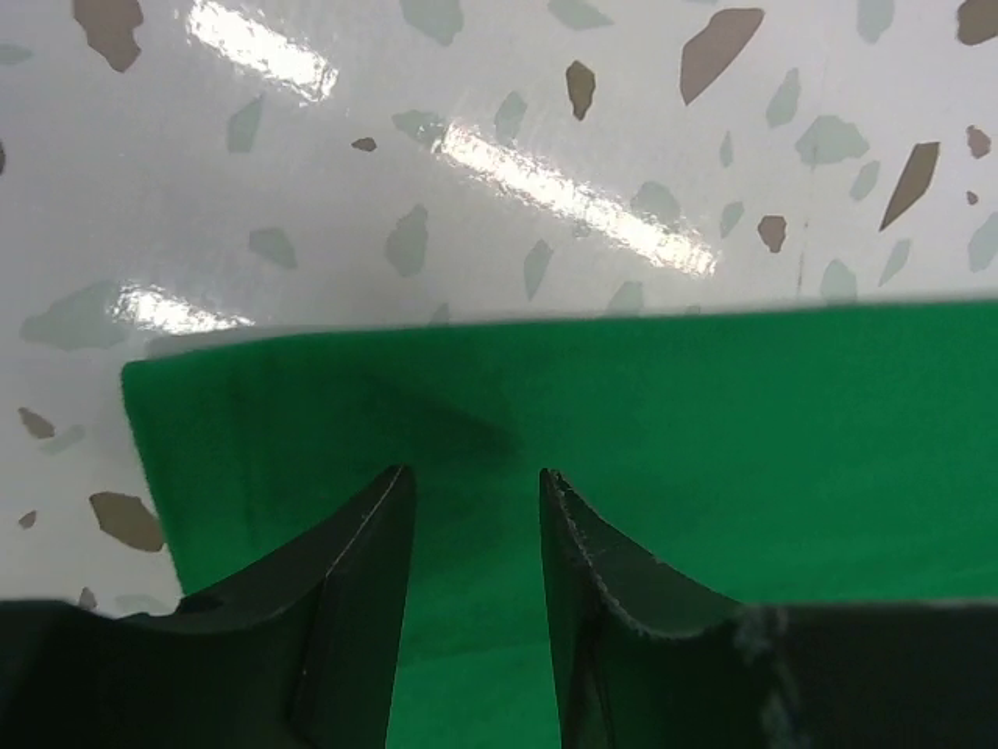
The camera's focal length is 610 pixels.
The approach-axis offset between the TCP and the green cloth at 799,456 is 2.7 cm.
